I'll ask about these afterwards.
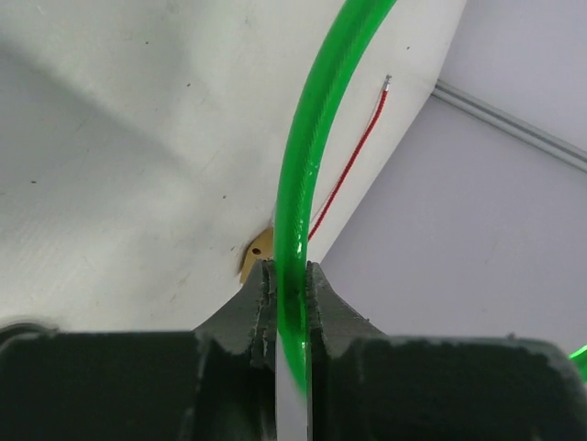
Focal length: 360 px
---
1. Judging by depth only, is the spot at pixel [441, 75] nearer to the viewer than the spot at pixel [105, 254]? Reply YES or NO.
NO.
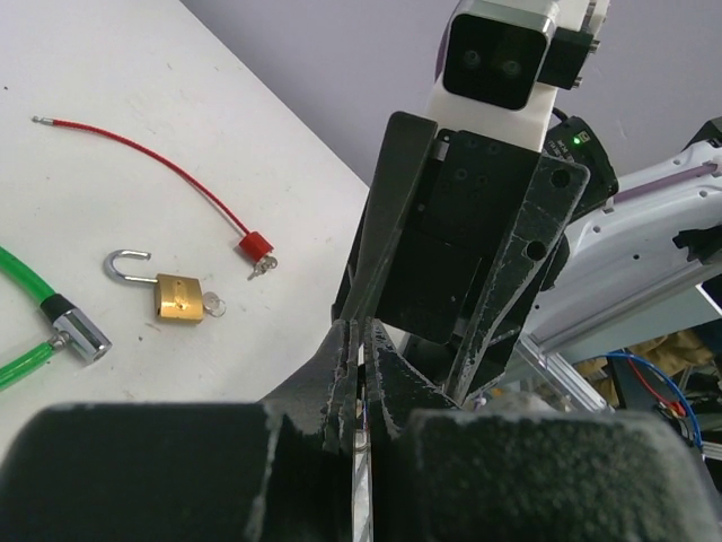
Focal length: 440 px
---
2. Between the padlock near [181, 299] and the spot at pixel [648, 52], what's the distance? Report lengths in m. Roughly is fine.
Roughly 0.67 m.
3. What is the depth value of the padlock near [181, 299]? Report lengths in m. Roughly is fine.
Roughly 0.41 m.
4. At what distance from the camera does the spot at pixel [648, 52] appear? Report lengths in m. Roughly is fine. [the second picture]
Roughly 0.59 m.
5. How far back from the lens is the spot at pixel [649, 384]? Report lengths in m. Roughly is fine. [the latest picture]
Roughly 1.21 m.
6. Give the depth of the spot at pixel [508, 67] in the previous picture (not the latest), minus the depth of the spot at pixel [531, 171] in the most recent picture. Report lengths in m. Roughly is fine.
0.44 m.
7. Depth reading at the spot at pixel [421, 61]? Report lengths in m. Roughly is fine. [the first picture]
Roughly 0.50 m.
